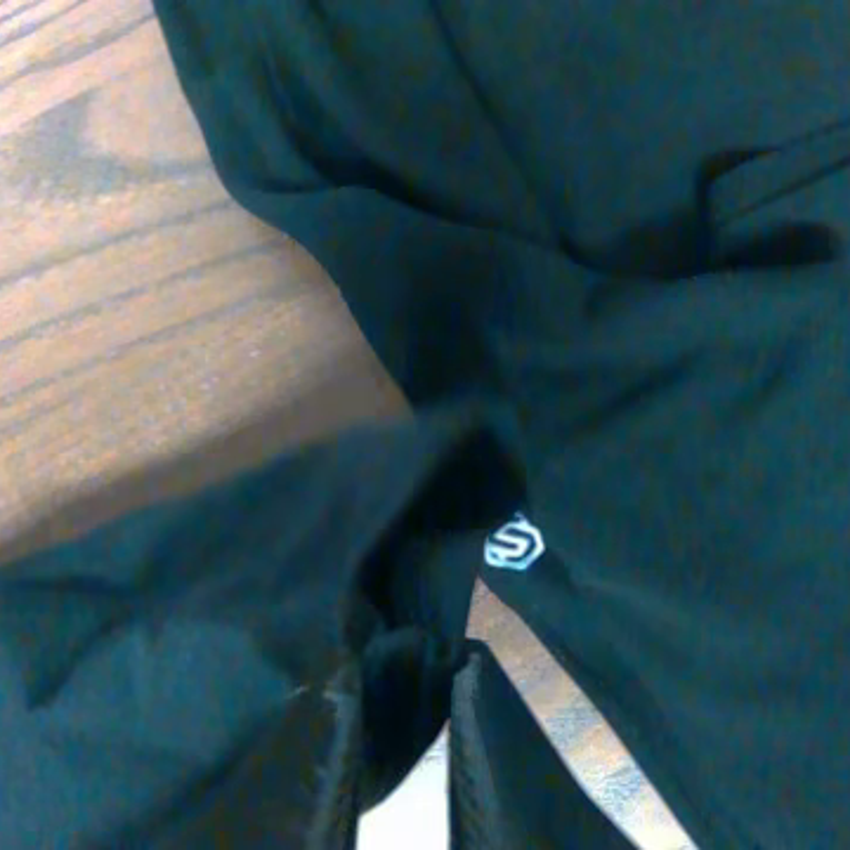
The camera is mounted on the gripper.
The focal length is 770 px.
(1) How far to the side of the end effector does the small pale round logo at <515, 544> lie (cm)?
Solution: Right 2.9 cm
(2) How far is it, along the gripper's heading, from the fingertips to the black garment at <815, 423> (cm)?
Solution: 10.2 cm
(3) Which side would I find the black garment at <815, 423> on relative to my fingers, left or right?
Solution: Right
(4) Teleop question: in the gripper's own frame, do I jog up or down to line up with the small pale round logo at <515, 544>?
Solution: Down
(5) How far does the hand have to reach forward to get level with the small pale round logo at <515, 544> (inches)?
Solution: 4.1 in
